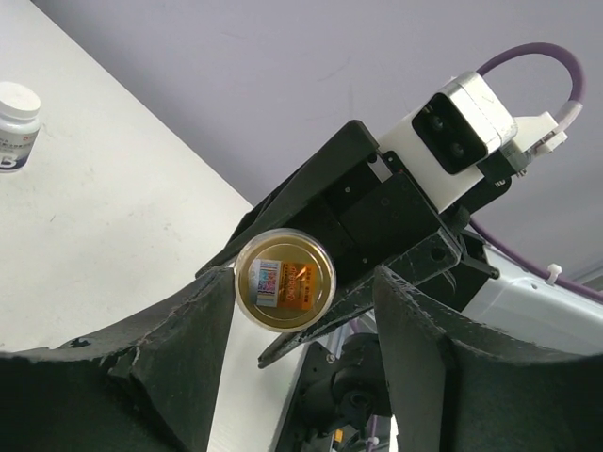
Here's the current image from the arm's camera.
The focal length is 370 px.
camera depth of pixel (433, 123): 19 cm
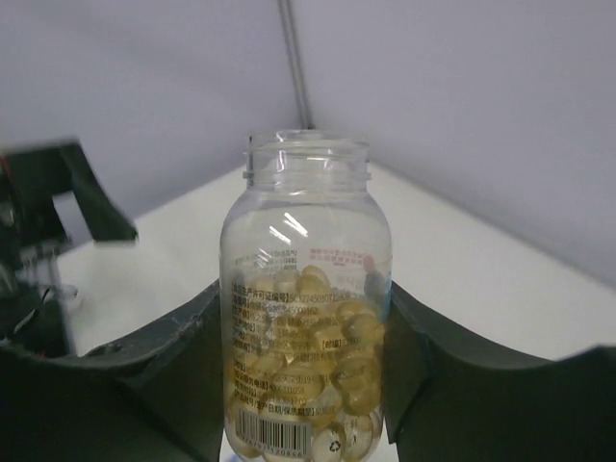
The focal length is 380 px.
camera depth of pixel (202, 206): 88 cm
